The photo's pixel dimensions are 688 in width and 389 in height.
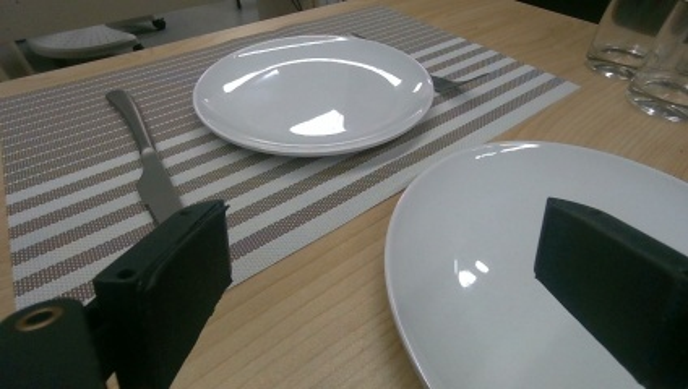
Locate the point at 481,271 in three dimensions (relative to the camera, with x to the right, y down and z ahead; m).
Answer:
(0.073, 0.041, 0.188)

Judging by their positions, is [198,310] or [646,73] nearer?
[198,310]

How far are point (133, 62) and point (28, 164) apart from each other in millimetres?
167

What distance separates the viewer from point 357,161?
0.254 metres

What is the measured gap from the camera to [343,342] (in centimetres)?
16.3

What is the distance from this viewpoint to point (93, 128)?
281 mm

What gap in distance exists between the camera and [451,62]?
37.0cm

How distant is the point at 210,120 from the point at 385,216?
14.7 centimetres

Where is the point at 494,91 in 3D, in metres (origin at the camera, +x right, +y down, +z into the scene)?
(0.139, -0.096, 0.327)

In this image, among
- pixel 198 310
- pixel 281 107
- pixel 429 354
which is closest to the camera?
pixel 198 310

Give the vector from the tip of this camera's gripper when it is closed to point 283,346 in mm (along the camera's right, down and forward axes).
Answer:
(-38, 63, 48)

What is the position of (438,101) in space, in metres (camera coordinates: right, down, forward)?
(0.083, -0.083, 0.314)

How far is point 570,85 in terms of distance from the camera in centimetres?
33.8

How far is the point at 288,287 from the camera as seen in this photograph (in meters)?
0.183

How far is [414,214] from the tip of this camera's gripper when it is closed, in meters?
0.085

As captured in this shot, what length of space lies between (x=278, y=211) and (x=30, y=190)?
16.9cm

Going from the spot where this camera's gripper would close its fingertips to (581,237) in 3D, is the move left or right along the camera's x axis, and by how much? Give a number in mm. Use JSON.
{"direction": "right", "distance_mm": 46}

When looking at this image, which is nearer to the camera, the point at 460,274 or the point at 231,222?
the point at 460,274

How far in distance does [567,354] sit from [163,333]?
0.562ft

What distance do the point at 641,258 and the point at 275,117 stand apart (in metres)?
0.259

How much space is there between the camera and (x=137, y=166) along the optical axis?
0.820 ft

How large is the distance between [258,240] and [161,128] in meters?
0.148

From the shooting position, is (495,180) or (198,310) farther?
(495,180)

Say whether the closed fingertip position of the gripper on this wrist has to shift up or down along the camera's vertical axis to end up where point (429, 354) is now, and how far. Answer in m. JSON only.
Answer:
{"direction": "down", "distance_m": 0.057}

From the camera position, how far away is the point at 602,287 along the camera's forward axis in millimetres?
77

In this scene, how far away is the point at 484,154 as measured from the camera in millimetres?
226

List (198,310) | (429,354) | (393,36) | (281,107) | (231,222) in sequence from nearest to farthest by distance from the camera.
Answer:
(198,310)
(429,354)
(231,222)
(281,107)
(393,36)
